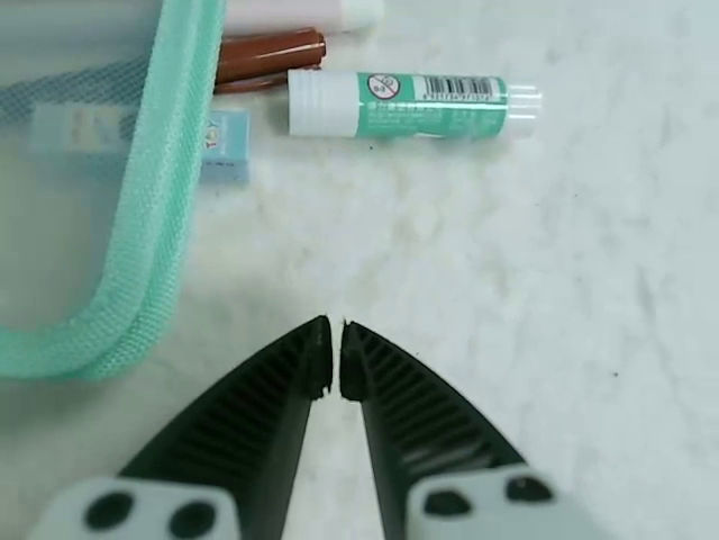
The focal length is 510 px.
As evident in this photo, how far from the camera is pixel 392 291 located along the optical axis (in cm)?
18.5

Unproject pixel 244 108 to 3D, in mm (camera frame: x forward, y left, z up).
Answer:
(193, 48, 61)

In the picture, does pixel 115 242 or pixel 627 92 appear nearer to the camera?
pixel 115 242

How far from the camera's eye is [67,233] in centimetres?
16.8

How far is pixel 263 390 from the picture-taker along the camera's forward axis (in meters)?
0.11

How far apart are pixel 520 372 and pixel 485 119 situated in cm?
9.2

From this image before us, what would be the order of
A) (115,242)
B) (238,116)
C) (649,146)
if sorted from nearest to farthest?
1. (115,242)
2. (238,116)
3. (649,146)

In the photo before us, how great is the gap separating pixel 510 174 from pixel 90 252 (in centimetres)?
15.8

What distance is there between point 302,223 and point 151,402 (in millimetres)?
77

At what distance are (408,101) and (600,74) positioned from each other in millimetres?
108

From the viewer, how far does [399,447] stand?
3.56 inches

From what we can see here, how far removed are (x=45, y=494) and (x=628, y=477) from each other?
18.4 cm

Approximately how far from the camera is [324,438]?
0.16 m

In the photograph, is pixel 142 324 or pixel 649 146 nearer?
pixel 142 324

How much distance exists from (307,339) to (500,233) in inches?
4.05

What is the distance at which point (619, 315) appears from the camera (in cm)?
19.6

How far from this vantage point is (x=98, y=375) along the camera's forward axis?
129 millimetres

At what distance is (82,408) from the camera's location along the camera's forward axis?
0.16 metres

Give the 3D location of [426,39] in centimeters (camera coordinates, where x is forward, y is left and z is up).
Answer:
(22.1, -2.4, 10.0)

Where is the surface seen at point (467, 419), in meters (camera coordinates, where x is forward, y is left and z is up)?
(0.098, -0.019, -0.029)

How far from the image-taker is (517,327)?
0.611ft

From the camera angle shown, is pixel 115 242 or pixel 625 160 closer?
pixel 115 242

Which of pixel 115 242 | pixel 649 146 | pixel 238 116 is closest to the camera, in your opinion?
pixel 115 242
